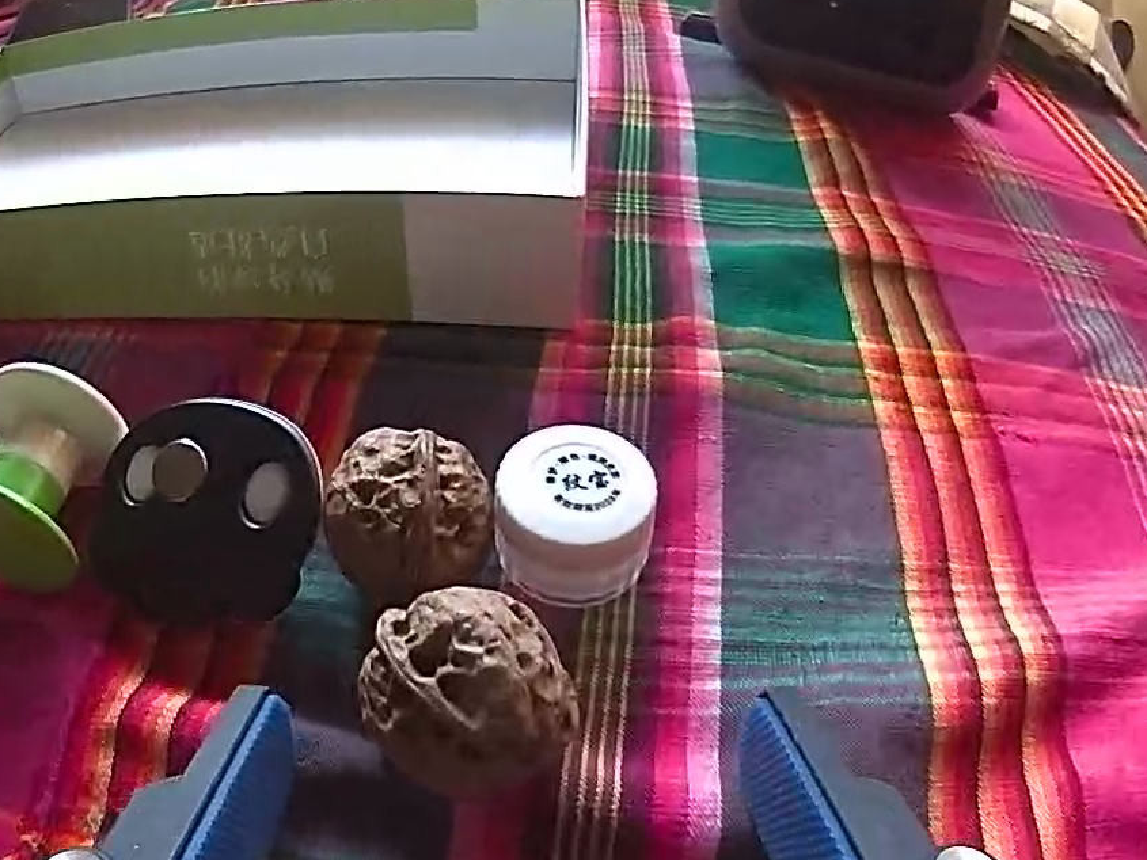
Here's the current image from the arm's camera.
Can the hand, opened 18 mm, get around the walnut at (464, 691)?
No.
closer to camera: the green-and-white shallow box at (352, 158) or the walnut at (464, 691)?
Pretty sure it's the walnut.
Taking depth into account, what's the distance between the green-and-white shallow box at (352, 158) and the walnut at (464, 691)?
Roughly 0.193 m in a straight line.
